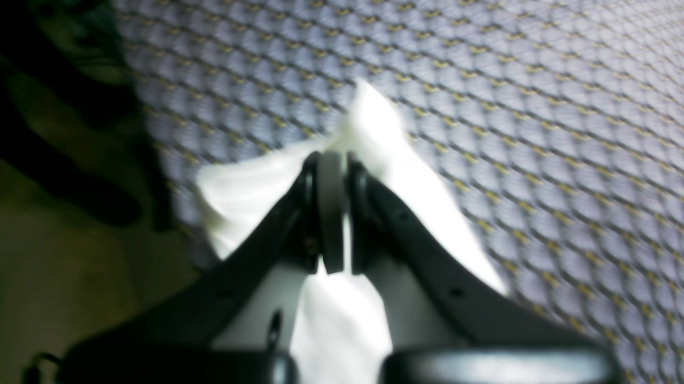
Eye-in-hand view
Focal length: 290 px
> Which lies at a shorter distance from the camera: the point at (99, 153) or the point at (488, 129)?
point at (488, 129)
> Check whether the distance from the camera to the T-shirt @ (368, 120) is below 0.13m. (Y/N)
N.
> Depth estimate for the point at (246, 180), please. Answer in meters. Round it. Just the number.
0.22
